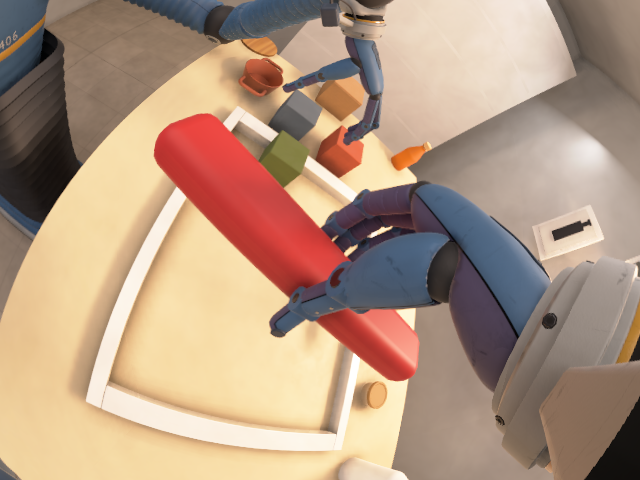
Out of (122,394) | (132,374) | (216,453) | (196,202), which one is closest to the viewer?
(196,202)

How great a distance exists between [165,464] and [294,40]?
221.3 cm

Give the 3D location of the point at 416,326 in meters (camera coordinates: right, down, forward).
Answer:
(0.701, 0.628, 1.717)

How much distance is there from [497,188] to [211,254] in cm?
203.8

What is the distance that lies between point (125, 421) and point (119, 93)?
179.0 cm

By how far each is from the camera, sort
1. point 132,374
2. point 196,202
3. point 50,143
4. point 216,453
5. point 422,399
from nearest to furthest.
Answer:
1. point 196,202
2. point 132,374
3. point 216,453
4. point 50,143
5. point 422,399

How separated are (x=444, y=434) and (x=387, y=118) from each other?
2.334m

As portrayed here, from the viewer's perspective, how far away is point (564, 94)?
1279mm

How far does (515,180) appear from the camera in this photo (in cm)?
153.6

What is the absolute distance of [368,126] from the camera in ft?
1.261

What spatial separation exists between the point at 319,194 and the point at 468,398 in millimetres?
1446

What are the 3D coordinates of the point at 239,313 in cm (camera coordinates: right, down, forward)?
(-14.3, 13.0, 43.1)

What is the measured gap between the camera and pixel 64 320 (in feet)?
0.765

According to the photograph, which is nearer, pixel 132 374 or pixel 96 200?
pixel 132 374

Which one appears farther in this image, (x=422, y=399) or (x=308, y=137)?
(x=422, y=399)

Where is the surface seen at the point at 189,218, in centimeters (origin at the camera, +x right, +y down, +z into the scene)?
(-23.3, -3.8, 42.0)

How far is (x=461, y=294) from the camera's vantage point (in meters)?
0.069

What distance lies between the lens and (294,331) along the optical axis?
490mm

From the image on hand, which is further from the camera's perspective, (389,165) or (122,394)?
(389,165)

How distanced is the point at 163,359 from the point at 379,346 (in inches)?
13.29

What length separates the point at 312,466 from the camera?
0.401 m

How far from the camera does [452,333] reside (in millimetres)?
1464

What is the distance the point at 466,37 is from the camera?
1.170 meters
